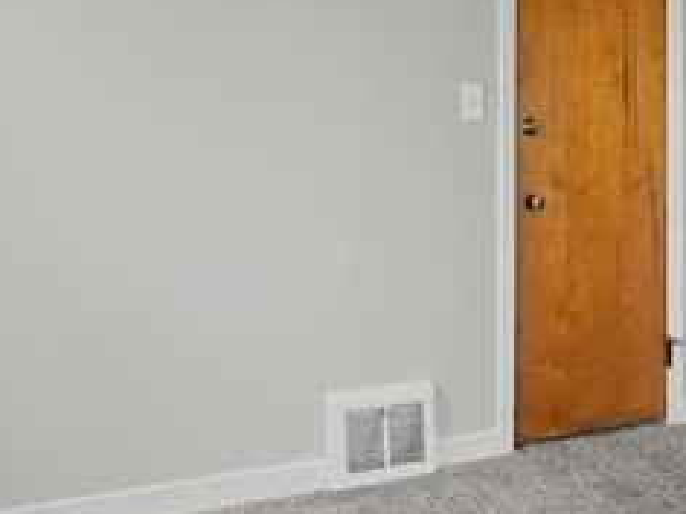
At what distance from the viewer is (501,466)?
3347mm

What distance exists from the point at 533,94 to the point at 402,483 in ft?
4.74

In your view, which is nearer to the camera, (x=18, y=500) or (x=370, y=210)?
(x=18, y=500)

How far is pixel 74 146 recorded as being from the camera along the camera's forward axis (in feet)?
8.80

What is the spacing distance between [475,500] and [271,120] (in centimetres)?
133

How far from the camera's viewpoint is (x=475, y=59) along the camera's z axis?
3.34 metres

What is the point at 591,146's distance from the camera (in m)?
3.63

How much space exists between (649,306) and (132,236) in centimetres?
208

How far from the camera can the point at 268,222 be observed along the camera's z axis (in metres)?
3.00

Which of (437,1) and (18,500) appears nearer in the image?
(18,500)

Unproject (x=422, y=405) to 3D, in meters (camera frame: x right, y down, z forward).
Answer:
(0.27, 0.50, 3.28)

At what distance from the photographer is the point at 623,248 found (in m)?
3.72

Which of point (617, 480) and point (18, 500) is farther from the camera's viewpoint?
point (617, 480)

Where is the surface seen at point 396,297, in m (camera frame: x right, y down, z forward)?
(0.18, 0.14, 3.25)

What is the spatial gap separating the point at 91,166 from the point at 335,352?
0.99 m

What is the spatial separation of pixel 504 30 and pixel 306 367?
137 centimetres

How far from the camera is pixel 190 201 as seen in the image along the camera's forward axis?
2865 mm

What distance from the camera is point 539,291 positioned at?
11.6 feet

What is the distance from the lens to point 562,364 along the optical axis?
3620mm

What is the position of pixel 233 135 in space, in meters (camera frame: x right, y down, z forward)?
(-0.33, -0.37, 2.92)

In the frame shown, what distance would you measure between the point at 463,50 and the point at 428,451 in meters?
1.37
